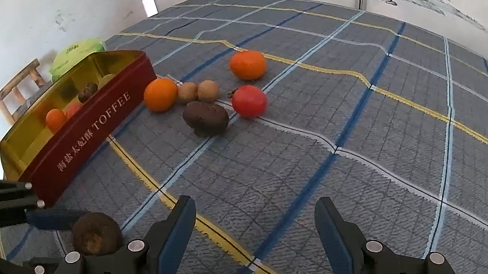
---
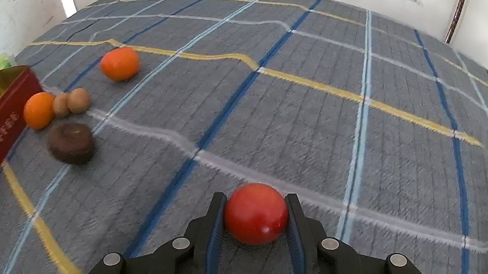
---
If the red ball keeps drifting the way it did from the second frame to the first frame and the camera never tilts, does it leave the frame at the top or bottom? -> top
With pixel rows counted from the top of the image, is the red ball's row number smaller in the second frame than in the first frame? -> no
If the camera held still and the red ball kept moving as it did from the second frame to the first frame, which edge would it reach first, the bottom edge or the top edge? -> the top edge
